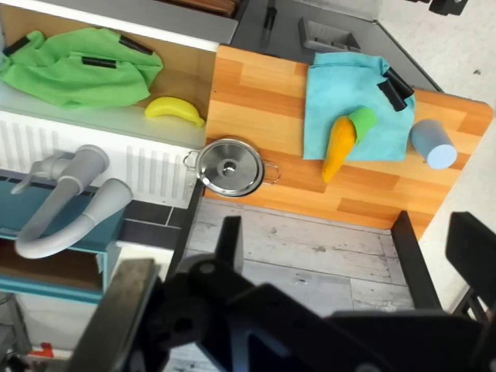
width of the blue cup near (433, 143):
4.3 cm
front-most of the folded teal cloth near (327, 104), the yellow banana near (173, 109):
the folded teal cloth
